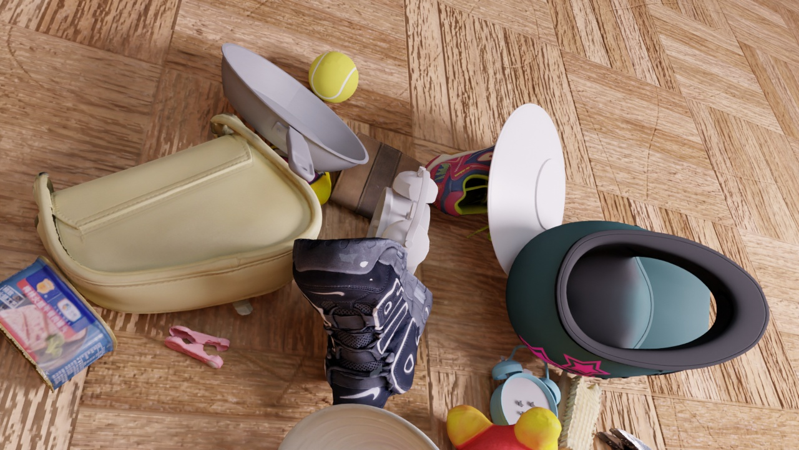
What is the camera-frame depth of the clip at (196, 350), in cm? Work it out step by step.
Edges: (164, 341), (223, 362)
Physical span parallel to the image plane ~ 5.8 cm
Span in the image = sqrt((223 - 164)**2 + (362 - 341)**2) = 63 px
Focal length ~ 570 px
Distance from the camera = focal length * physical span / span in the image = 570 * 5.8 / 63 = 52.5 cm
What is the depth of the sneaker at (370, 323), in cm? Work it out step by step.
Edges: (362, 237), (362, 404)
Physical span parallel to the image plane ~ 14.8 cm
Span in the image = 404 - 237 = 167 px
Distance from the camera = focal length * physical span / span in the image = 570 * 14.8 / 167 = 50.5 cm
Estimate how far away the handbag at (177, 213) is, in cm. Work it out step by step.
Edges: (56, 266), (307, 182)
Physical span parallel to the image plane ~ 24.9 cm
Span in the image = sqrt((307 - 56)**2 + (266 - 182)**2) = 265 px
Distance from the camera = focal length * physical span / span in the image = 570 * 24.9 / 265 = 53.6 cm
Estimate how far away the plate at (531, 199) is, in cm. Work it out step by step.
Edges: (511, 112), (510, 267)
Physical span parallel to the image plane ~ 19.8 cm
Span in the image = sqrt((511 - 510)**2 + (267 - 112)**2) = 155 px
Distance from the camera = focal length * physical span / span in the image = 570 * 19.8 / 155 = 72.8 cm
